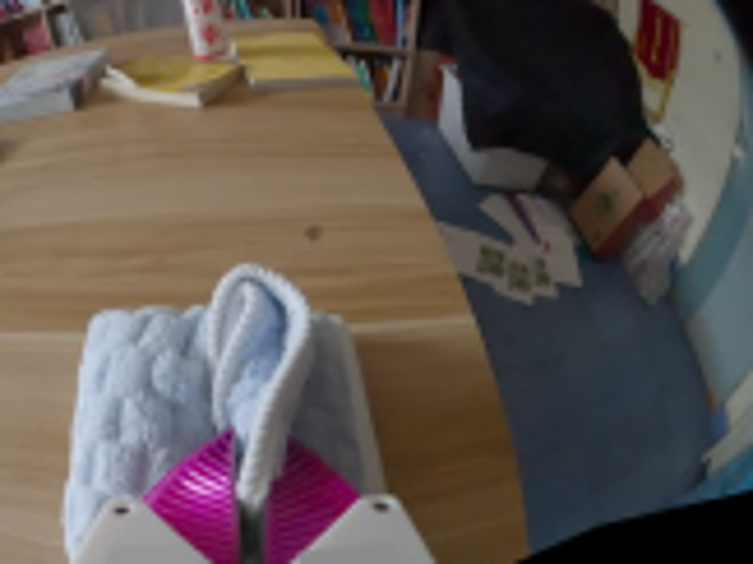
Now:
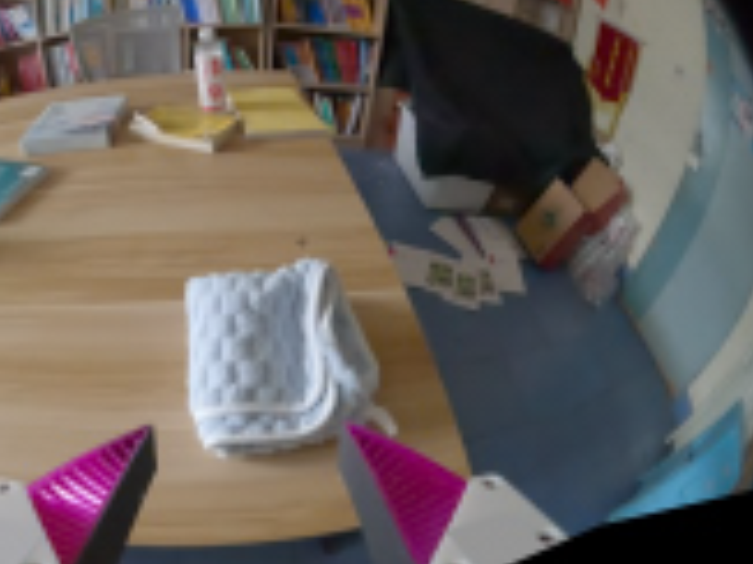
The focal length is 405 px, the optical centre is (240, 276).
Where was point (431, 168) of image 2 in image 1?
[480, 140]
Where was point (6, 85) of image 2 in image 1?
[11, 57]
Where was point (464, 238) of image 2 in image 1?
[516, 219]
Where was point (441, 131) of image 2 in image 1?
[490, 97]
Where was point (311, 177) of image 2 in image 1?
[334, 138]
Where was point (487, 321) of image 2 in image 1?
[542, 317]
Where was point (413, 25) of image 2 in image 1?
out of view
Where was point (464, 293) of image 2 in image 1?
[517, 284]
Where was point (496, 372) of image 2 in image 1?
[549, 380]
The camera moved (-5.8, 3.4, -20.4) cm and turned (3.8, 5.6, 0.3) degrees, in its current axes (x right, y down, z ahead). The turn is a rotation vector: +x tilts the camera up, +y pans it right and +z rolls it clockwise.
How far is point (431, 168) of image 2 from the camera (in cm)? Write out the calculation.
In image 1: (480, 140)
Lens distortion: too large to triangulate
Depth by eye ≈ 162.3 cm
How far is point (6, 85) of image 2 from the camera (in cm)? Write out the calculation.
In image 1: (11, 57)
Lens distortion: too large to triangulate
Depth by eye ≈ 180.7 cm
